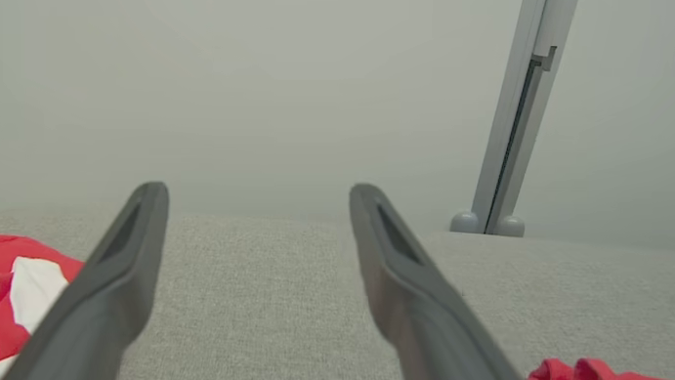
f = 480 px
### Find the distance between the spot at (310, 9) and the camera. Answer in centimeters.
63.7 centimeters

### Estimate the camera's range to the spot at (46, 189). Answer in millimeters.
741 millimeters

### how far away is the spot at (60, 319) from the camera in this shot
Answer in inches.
2.7 inches

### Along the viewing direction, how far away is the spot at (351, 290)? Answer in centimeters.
36.4 centimeters

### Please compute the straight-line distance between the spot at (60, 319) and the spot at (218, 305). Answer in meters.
0.271 meters

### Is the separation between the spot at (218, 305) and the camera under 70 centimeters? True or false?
True

